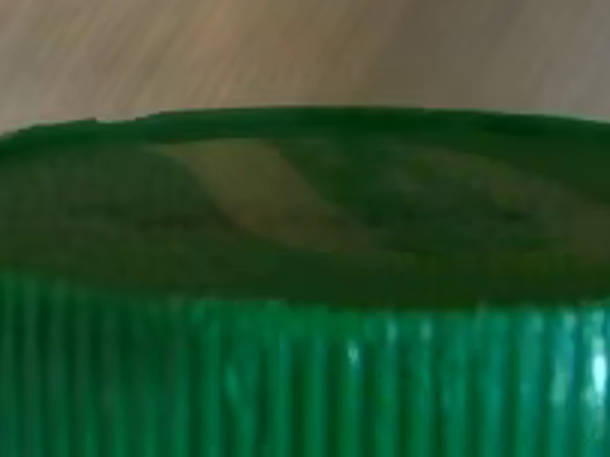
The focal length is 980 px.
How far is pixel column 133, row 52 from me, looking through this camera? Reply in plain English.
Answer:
Pixel column 133, row 52 sits 5.6 inches from the camera.
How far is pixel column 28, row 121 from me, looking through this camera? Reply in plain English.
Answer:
Pixel column 28, row 121 sits 5.7 inches from the camera.
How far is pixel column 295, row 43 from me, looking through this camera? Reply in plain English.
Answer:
Pixel column 295, row 43 sits 5.6 inches from the camera.
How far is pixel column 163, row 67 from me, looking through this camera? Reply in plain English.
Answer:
Pixel column 163, row 67 sits 5.6 inches from the camera.
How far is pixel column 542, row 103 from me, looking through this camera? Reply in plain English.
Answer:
Pixel column 542, row 103 sits 5.7 inches from the camera.
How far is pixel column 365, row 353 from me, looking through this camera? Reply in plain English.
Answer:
Pixel column 365, row 353 sits 1.7 inches from the camera.
